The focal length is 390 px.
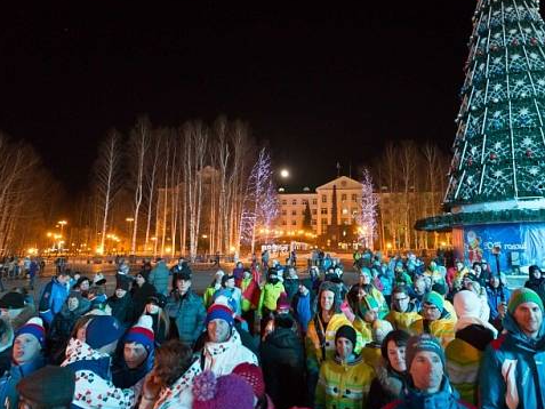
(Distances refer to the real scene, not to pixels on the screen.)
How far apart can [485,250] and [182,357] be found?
68.1 ft

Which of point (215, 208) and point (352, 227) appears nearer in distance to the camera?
point (215, 208)

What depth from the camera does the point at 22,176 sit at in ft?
136

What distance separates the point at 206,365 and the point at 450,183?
22.0 m

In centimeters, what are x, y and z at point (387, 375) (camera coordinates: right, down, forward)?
(96, 139, 321)

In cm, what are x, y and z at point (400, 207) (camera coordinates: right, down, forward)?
(1494, 32, 4384)

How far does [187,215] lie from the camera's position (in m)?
41.8

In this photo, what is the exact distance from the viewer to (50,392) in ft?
7.27

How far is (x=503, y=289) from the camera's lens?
10881 millimetres

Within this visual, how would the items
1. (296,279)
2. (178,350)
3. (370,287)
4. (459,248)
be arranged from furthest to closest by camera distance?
(459,248), (296,279), (370,287), (178,350)

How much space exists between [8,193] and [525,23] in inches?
1758

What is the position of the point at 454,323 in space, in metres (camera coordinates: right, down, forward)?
(2.21, 1.44, 4.59)

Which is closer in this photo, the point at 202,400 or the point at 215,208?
the point at 202,400

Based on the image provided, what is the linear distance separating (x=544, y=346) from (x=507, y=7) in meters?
25.4

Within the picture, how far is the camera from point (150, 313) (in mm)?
5646

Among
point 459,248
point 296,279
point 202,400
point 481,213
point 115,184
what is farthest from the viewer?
point 115,184

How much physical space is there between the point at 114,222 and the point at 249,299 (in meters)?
58.4

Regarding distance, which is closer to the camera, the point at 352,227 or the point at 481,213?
the point at 481,213

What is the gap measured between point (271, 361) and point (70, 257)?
127 feet

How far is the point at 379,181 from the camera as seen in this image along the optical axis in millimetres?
49172

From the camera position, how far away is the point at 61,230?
215 ft

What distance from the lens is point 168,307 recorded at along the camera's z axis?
7473mm

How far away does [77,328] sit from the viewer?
3831mm
